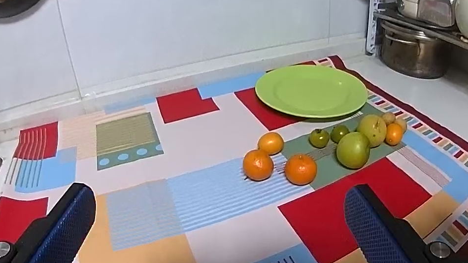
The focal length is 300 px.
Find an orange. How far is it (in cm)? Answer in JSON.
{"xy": [301, 168], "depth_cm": 36.2}
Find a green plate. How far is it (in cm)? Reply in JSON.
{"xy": [298, 90], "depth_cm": 59.2}
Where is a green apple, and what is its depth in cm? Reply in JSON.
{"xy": [352, 150], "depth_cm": 36.6}
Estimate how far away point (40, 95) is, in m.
0.529
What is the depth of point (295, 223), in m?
0.316
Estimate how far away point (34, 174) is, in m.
0.415
